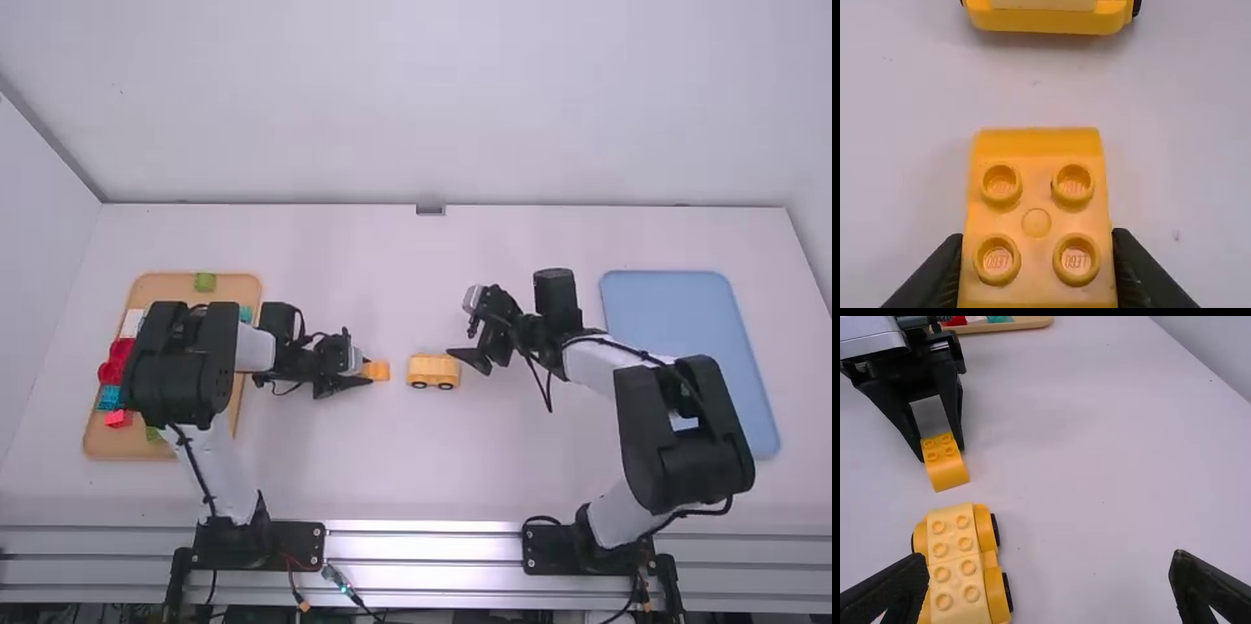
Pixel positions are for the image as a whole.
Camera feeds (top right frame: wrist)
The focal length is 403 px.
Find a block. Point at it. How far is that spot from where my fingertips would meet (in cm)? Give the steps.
Where the fingertips would meet: at (1038, 253), depth ≈ 9.5 cm
Block: at (1037, 220), depth ≈ 8.8 cm
Forward = object depth - fingertip depth = 8.8 - 9.5 = -0.7 cm
Right of the fingertips ≈ 0.0 cm
Down from the fingertips ≈ -1.0 cm
Distance = √(forward² + right² + down²) = √((-0.7)² + 0.0² + (-1.0)²) = 1.2 cm
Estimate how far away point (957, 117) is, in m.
0.129
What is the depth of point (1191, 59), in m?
0.135
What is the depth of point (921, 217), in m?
0.112
